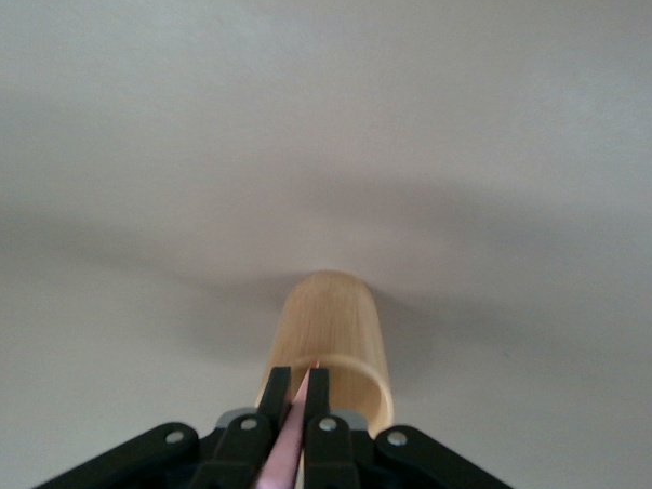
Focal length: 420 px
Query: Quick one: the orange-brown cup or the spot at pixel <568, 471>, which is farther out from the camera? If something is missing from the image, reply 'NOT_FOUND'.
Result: the spot at pixel <568, 471>
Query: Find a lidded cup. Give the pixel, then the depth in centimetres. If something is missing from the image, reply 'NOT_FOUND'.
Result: NOT_FOUND
